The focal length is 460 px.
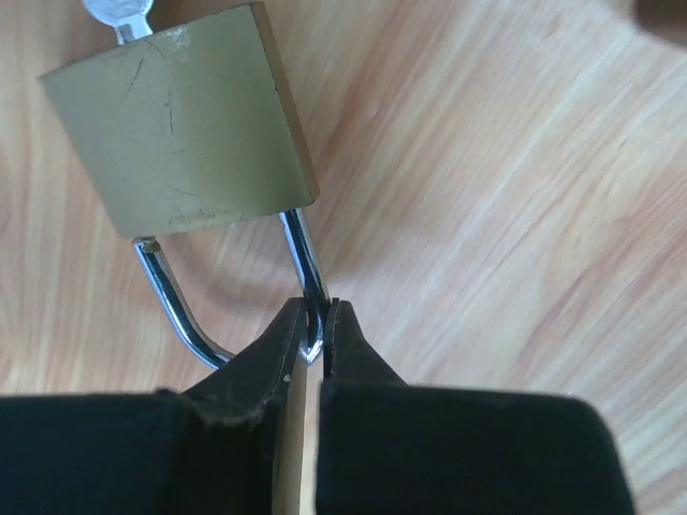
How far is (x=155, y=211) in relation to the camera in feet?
0.394

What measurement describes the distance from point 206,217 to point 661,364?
16.6cm

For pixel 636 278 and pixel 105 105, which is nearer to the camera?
pixel 105 105

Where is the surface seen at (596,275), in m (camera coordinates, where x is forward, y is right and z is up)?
(0.151, 0.082, -0.006)

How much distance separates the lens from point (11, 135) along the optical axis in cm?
14.3

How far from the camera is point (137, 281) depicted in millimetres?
170

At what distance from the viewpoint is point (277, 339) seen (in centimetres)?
10.4

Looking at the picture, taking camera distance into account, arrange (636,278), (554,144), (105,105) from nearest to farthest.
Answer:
(105,105)
(554,144)
(636,278)

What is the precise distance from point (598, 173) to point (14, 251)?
0.201m

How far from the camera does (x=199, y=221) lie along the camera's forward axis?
11.9 centimetres

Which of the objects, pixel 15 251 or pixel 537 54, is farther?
pixel 15 251

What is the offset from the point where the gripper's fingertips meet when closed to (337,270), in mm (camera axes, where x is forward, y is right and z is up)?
(10, 8, 13)

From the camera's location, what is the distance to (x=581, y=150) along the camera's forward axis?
0.428 ft

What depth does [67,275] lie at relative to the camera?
0.171m

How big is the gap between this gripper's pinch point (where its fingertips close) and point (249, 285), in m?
0.030

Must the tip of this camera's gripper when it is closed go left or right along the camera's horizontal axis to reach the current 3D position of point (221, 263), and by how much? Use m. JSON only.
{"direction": "left", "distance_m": 0.033}

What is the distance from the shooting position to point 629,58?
11.7 centimetres

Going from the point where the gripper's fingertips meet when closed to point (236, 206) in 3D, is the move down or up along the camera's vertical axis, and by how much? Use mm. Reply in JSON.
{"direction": "up", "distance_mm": 30}

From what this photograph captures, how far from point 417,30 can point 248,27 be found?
4.6cm

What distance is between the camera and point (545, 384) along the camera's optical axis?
0.179 meters

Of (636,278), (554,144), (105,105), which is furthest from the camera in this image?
(636,278)

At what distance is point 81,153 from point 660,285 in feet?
0.584

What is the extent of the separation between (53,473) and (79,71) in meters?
0.104

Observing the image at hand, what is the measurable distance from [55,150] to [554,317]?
0.176 m

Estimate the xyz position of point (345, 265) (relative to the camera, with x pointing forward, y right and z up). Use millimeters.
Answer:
(158, 0, -3)

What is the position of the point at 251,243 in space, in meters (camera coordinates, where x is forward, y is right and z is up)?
(0.156, -0.031, 0.005)
